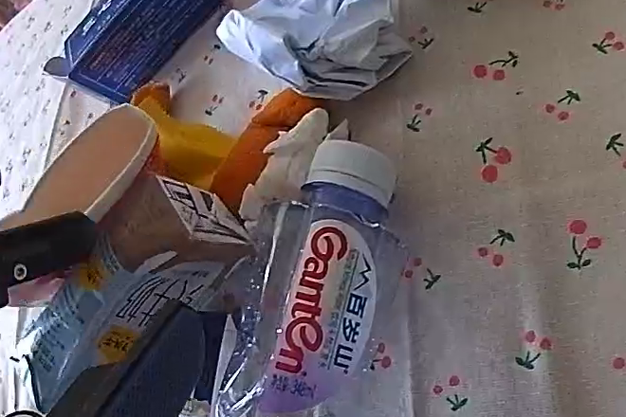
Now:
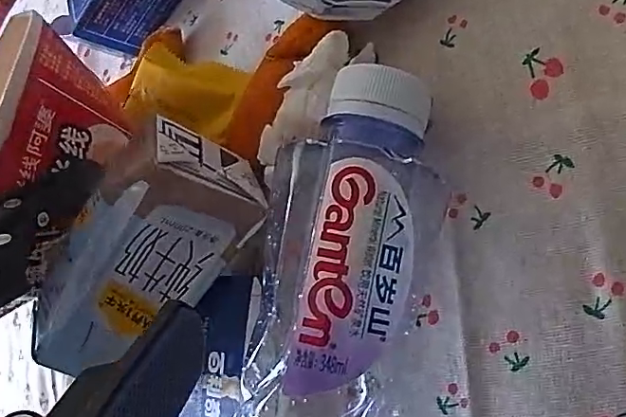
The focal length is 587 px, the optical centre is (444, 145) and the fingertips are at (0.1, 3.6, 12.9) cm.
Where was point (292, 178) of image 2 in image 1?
[275, 232]
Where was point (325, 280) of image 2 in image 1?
[301, 318]
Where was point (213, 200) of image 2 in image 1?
[203, 246]
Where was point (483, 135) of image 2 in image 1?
[439, 211]
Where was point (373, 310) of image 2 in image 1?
[339, 347]
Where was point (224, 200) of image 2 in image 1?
[213, 246]
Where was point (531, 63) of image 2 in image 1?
[484, 151]
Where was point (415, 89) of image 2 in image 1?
[384, 166]
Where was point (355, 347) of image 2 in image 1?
[322, 376]
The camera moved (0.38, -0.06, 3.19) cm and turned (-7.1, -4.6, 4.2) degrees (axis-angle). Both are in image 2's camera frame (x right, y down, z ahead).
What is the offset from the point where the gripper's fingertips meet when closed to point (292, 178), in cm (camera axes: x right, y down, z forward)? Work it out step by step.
In image 1: (275, 232)
Lens distortion: too large to triangulate
Estimated depth ≈ 15.9 cm
Right of the camera = (x - centre x) * depth / focal length = (292 - 444) * 15.9 / 587 = -4.1 cm
Down from the camera = (y - centre y) * depth / focal length = (178 - 145) * 15.9 / 587 = 0.9 cm
Offset = (right, down, depth) - fingertips = (-4.1, 0.9, 15.9) - (0.1, 3.6, 12.9) = (-4.2, -2.7, 3.0) cm
If I closed now, would that point be between the fingertips? no
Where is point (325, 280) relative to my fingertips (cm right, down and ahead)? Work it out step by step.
In image 1: (301, 318)
Lens distortion: too large to triangulate
Estimated depth ≈ 14.2 cm
Right of the camera ≈ -3.0 cm
Down from the camera ≈ 3.4 cm
Offset = (right, down, depth) - fingertips = (-3.0, 3.4, 14.2) - (0.1, 3.6, 12.9) = (-3.1, -0.2, 1.3) cm
If I closed now, would that point be between the fingertips? maybe
